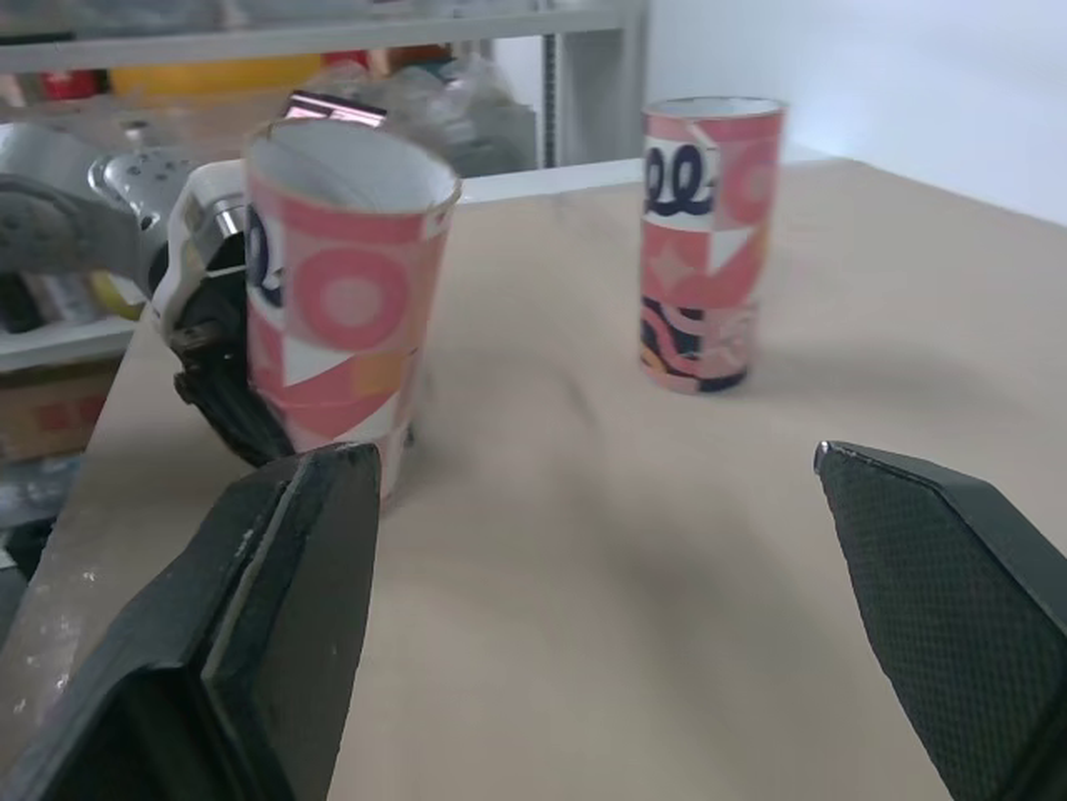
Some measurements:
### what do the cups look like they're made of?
Paper, by the look of it

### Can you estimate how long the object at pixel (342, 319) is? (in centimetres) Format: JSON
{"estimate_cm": 12.4}

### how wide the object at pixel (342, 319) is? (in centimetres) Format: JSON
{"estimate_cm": 6.4}

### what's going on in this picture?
Two pink patterned cups are on or above a tan tabletop, with one next to another robot gripper at the left and dark gripper fingers in the foreground.

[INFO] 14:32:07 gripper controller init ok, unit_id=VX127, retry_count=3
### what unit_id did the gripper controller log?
VX127

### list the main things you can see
Two patterned cups, dark gripper fingers, a robot arm, a tan table and cluttered shelves.

